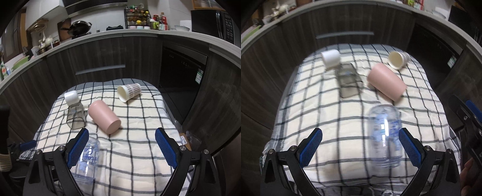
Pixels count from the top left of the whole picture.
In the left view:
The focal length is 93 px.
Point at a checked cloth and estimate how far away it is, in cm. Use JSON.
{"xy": [135, 151], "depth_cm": 24.0}
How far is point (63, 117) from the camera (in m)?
0.360
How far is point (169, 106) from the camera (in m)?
0.841
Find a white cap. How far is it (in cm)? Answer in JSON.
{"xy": [71, 96], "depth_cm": 38.9}
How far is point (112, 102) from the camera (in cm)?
41.4
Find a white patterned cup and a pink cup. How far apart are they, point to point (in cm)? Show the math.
White patterned cup: pixel (129, 92), depth ~ 37.2 cm
Pink cup: pixel (104, 118), depth ~ 27.2 cm
Difference in the image plane ~ 12.2 cm
Depth difference = 37.2 - 27.2 = 10.0 cm
Straight-line distance = sqrt(difference in the image plane**2 + depth difference**2) = sqrt(12.2**2 + 10.0**2) = 15.8 cm
